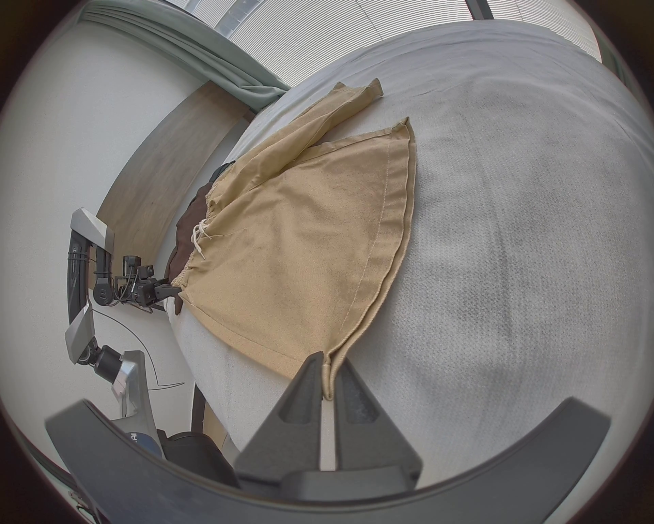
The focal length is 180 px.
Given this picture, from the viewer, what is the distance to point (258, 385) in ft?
0.474

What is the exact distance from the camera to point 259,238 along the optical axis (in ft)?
0.711

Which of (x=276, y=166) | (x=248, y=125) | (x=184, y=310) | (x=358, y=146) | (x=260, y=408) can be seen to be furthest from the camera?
(x=248, y=125)

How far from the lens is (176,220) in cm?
76.0

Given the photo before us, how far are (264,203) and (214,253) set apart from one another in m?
0.140

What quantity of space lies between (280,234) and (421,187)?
14.6 cm

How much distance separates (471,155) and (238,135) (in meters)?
1.408

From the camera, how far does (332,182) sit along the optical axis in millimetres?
176

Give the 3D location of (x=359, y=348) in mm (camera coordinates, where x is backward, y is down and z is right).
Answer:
(-105, 55, 21)

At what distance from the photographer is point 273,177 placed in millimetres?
274

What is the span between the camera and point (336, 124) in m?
0.220

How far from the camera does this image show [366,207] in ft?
0.465

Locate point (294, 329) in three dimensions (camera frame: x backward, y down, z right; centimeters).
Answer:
(-14.0, 5.5, -2.7)

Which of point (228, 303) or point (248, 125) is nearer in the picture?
point (228, 303)

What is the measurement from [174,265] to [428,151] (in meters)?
0.649

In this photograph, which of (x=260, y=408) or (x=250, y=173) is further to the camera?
(x=250, y=173)

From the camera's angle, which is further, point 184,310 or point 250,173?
point 184,310

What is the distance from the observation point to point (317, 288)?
0.140m

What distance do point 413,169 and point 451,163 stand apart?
31mm

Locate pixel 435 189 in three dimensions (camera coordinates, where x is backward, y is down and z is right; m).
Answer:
(-0.111, -0.053, 0.080)

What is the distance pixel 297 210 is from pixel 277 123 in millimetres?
517

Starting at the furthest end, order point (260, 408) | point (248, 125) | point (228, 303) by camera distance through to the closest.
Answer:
point (248, 125), point (228, 303), point (260, 408)

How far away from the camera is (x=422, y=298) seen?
0.094m
